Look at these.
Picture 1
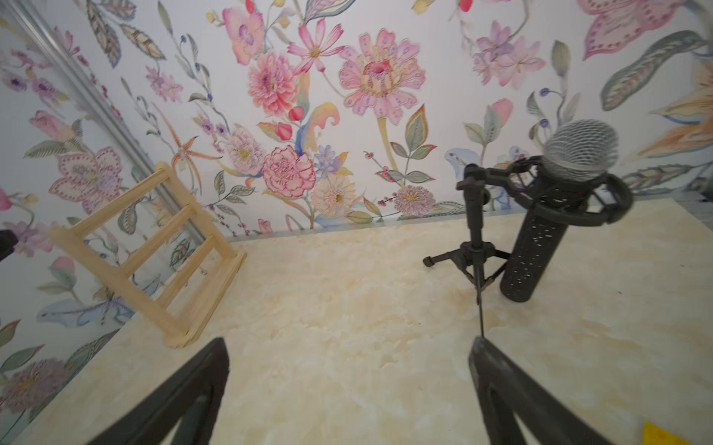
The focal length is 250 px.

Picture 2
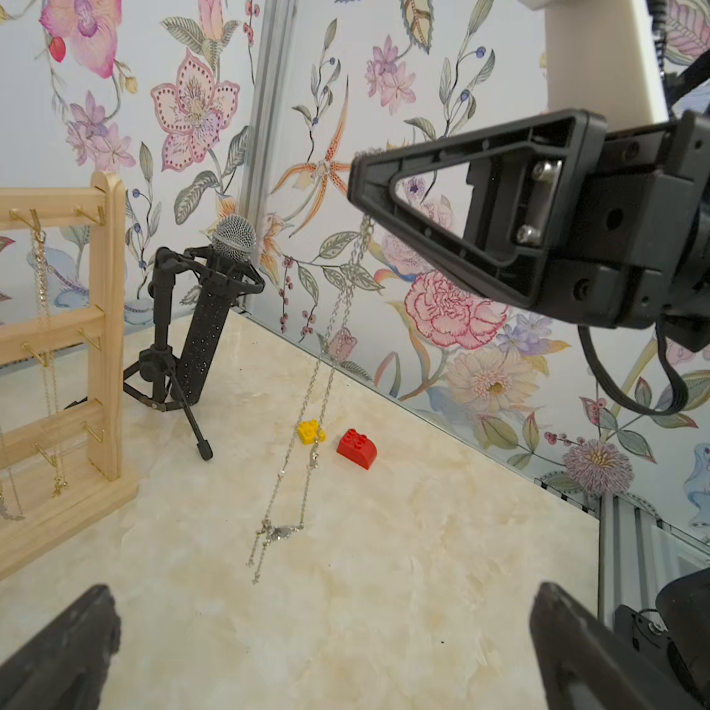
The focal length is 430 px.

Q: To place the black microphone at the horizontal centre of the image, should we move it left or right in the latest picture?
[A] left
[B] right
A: [B]
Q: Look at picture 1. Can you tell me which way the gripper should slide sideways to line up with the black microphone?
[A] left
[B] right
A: [B]
